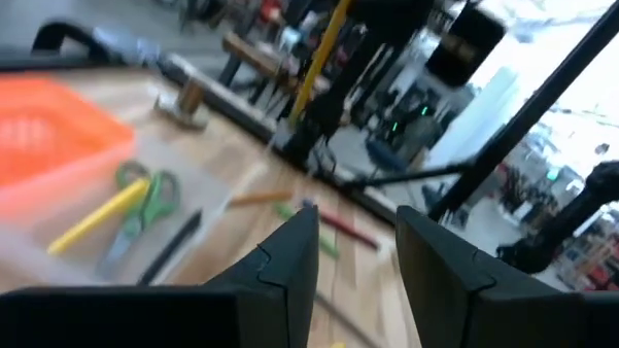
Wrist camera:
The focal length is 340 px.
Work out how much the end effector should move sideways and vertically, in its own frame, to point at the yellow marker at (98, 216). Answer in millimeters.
229 mm left / 95 mm down.
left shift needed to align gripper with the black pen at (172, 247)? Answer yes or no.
Yes.
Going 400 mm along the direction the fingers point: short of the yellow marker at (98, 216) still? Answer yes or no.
No.
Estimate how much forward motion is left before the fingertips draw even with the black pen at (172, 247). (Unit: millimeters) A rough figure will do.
~193 mm.
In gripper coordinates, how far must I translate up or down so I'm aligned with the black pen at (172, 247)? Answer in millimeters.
139 mm down.
